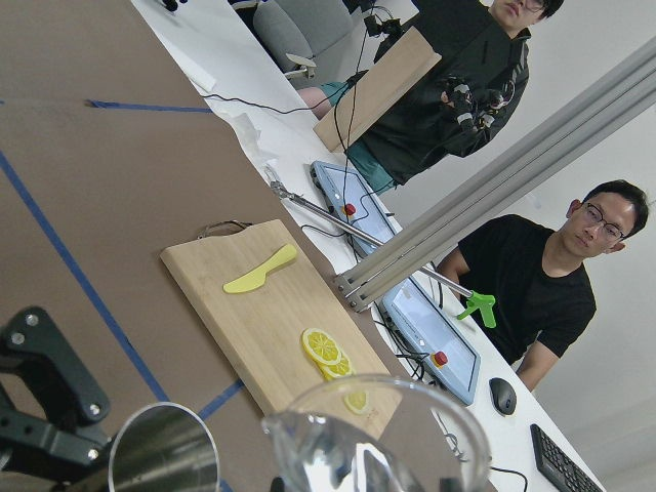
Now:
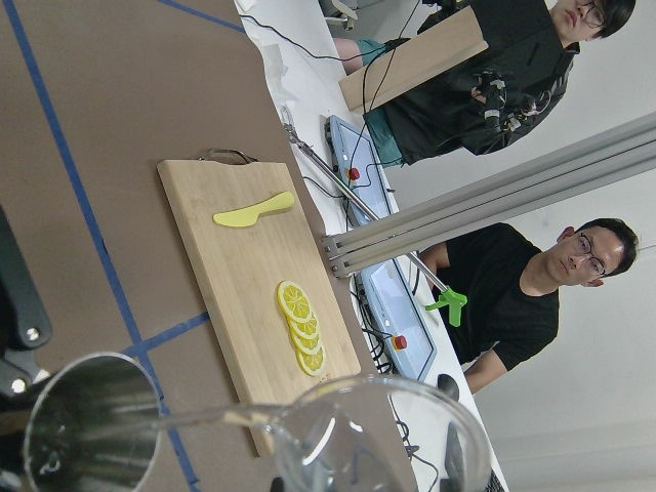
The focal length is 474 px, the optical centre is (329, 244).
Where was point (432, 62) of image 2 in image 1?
[393, 86]
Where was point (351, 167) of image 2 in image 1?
[345, 204]
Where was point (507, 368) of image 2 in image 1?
[558, 355]
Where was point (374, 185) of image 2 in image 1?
[372, 213]
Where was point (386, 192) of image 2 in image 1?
[386, 217]
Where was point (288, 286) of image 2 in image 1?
[311, 333]
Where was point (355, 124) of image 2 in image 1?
[338, 163]
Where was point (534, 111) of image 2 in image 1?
[503, 102]
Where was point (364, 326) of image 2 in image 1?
[399, 352]
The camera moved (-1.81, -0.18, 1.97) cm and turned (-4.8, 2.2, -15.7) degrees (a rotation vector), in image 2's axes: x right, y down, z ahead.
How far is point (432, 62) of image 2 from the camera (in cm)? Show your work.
In image 1: (393, 86)
Lens distortion: small
Corrected for the turn = (393, 86) rotated by (4.8, -2.2, 15.7) degrees = (423, 64)
Shift in x = 423 - 432 = -9 px, too small to triangulate
Depth ≈ 123.8 cm
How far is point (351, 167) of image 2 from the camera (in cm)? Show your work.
In image 1: (345, 204)
Lens distortion: small
Corrected for the turn = (345, 204) rotated by (4.8, -2.2, 15.7) degrees = (343, 168)
Shift in x = 343 - 351 = -8 px, too small to triangulate
Depth ≈ 114.0 cm
